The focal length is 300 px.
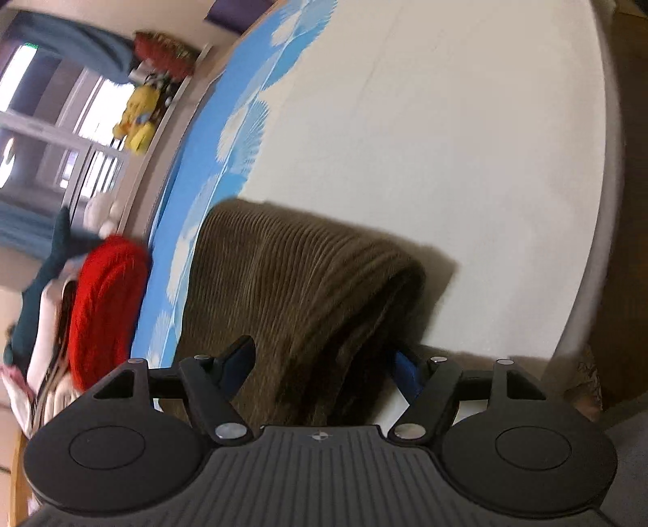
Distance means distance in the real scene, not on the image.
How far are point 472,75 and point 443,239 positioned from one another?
118 mm

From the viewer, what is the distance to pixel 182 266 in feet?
1.823

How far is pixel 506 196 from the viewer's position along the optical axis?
12.5 cm

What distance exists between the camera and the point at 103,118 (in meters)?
1.573

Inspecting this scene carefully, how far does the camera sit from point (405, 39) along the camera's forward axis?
0.212 metres

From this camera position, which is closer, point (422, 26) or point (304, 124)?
point (422, 26)

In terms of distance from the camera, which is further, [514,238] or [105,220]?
[105,220]

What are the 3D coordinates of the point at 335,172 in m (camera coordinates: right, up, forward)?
(0.011, 0.080, 0.235)

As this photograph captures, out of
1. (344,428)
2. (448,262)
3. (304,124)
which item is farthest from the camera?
(304,124)

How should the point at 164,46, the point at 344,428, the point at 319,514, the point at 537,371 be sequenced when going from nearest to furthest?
the point at 319,514
the point at 344,428
the point at 537,371
the point at 164,46

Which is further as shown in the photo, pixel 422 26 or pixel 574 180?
pixel 422 26

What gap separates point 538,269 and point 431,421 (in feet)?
0.291

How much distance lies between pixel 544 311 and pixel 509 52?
163 mm

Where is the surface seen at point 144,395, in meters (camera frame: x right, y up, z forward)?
(-0.048, -0.033, 0.066)

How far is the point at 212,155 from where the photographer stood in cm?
61.4

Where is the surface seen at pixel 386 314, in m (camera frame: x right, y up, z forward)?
(0.027, -0.018, 0.124)

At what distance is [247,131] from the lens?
1.539 feet

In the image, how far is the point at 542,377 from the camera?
9.4cm

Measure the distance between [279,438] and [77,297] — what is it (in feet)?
3.682

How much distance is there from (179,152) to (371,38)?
108.4 centimetres

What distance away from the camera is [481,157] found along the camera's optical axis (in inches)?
5.47

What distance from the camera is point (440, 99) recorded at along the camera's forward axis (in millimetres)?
168

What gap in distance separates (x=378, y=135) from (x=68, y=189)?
2408 mm
